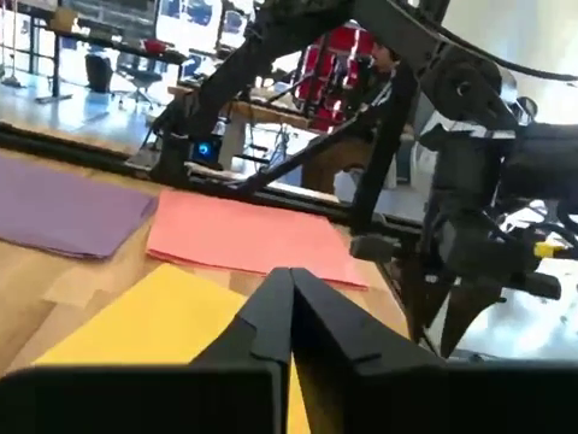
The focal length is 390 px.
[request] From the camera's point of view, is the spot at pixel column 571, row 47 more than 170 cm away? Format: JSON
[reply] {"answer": true}
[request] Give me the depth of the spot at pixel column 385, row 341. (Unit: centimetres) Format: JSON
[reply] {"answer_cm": 6.7}
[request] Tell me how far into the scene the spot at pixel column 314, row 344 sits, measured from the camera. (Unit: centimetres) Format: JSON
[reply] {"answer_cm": 7.9}
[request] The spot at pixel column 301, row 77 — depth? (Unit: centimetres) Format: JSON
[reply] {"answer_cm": 326.5}
